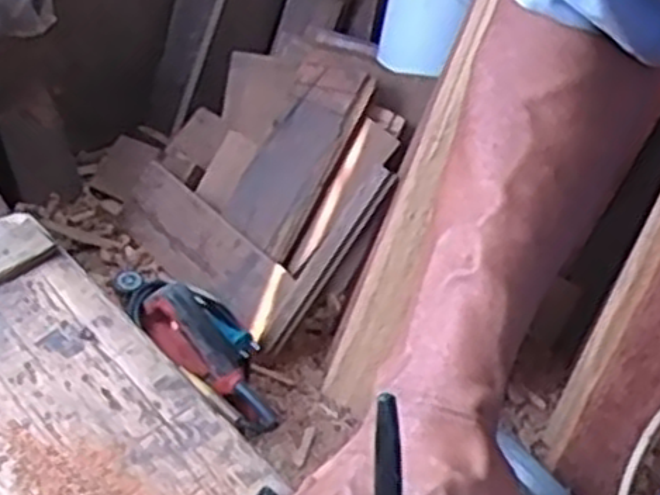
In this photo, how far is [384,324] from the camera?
1.15m

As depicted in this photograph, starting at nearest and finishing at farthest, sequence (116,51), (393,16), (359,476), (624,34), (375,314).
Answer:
(359,476), (624,34), (375,314), (393,16), (116,51)

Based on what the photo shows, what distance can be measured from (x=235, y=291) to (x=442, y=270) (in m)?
0.94

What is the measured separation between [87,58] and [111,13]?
0.273 feet

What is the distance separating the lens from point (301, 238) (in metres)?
1.30

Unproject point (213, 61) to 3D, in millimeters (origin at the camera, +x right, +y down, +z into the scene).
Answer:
(-197, -314, 1571)

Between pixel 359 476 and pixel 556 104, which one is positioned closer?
pixel 359 476

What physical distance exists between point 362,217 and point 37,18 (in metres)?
0.60

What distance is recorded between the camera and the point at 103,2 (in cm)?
150.0

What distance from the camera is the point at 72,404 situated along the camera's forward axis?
56.5 cm

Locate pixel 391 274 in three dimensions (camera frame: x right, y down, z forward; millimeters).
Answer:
(74, 33, 1125)

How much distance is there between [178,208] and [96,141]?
12.47 inches

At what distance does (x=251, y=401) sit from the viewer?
1.12 m

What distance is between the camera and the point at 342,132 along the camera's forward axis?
132.0 cm

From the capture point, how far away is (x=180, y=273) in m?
1.37

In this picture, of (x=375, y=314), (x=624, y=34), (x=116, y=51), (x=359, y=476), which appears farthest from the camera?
(x=116, y=51)

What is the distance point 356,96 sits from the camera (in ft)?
4.36

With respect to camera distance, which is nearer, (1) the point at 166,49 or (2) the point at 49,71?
(2) the point at 49,71

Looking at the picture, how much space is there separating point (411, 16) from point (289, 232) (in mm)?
370

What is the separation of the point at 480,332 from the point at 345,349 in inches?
32.05

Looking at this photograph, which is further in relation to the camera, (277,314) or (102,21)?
(102,21)

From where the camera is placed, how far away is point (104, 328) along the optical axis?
0.60 meters

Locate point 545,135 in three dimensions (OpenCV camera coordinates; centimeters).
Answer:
(9.1, -4.7, 39.9)
